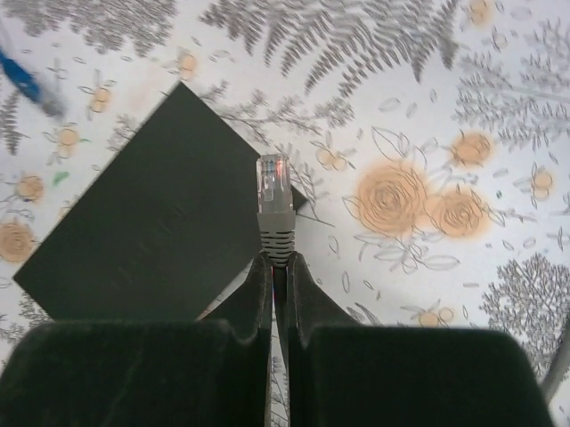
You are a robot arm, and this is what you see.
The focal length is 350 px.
How far into the scene is the spot at (x=386, y=250), counting from the camera?
Options: 13.4 centimeters | 21.3 centimeters
21.3 centimeters

How far into the scene is the spot at (x=56, y=259), counting from the camera?
Options: 9.3 centimeters | 13.8 centimeters | 20.6 centimeters
20.6 centimeters

How far into the scene is the spot at (x=373, y=318), counting from the camera?
Options: 14.0 centimeters | 33.4 centimeters | 21.6 centimeters | 9.0 centimeters
21.6 centimeters

How far into the scene is the spot at (x=549, y=385), counting from the camera?
Options: 20.8 centimeters | 43.4 centimeters
20.8 centimeters

How far into the scene is the spot at (x=455, y=141), counting from the camera?
Options: 13.4 centimeters | 20.7 centimeters | 32.0 centimeters
20.7 centimeters

